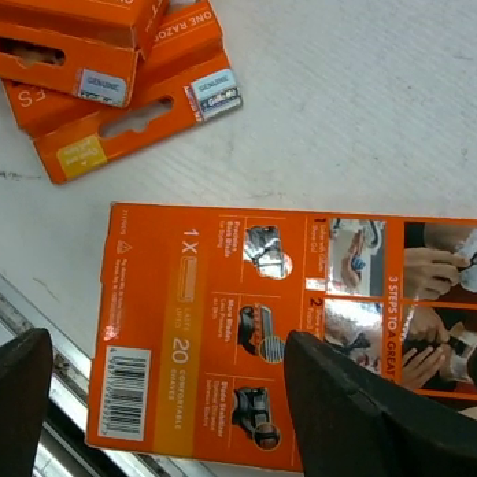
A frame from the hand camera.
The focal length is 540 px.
Input: How far ahead, along the approach direction, is the orange pack seen at <59, 15> from the gripper fingers?
Output: 13.5 cm
Input: gripper to the orange pack seen at <59, 15>: go left or go right?
Output: left
